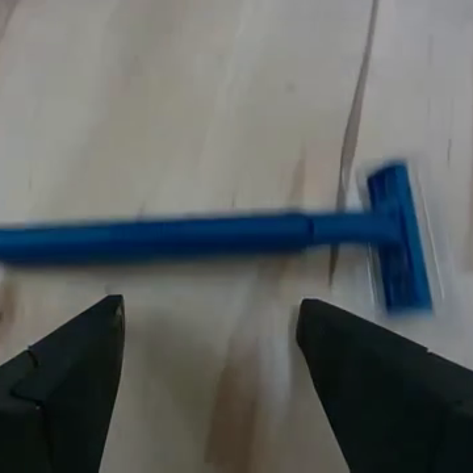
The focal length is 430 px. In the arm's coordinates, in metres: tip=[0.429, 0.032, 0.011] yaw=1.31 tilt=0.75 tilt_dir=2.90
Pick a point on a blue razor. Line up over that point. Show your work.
Blue razor: pixel (185, 237)
Spot straight below the gripper: (215, 314)
Gap right in the picture ≈ -0.006 m
Gap up in the picture ≈ 0.016 m
Picture right, in the arm's axes = (cos(yaw), sin(yaw)) = (cos(1.31), sin(1.31)) = (0.258, 0.966)
Picture up, in the arm's axes = (-sin(yaw), cos(yaw)) = (-0.966, 0.258)
Move = gap right · picture right + gap up · picture up = -0.006 · (0.258, 0.966) + 0.016 · (-0.966, 0.258) = (-0.017, -0.002) m
Target = tip + move = (0.429, 0.032) + (-0.017, -0.002) = (0.412, 0.030) m
Distance to move = √((-0.017)² + (-0.002)²) = 0.017 m
Lined up before the move (within 0.02 m)? 0.017 < 0.02, so yes
